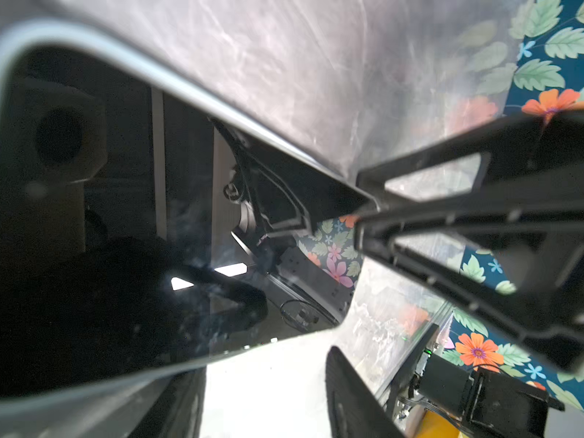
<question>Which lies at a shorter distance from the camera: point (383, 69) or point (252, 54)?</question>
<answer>Point (252, 54)</answer>
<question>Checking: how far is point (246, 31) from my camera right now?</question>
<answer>Roughly 7.9 cm</answer>
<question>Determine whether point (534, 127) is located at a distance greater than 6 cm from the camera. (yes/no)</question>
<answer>Yes</answer>
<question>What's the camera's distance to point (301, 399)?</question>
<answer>Roughly 16.6 cm</answer>
